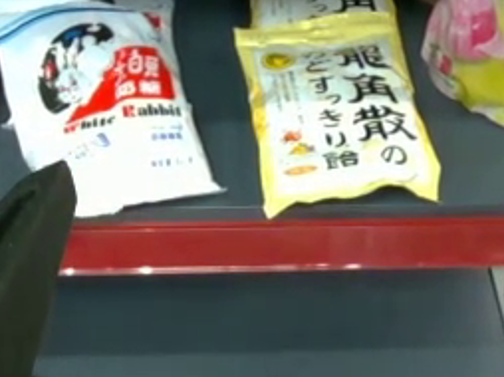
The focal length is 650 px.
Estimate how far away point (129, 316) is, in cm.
82.3
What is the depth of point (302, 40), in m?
0.54
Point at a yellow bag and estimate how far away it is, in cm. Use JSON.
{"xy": [342, 133], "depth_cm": 46.8}
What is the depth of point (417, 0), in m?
0.59
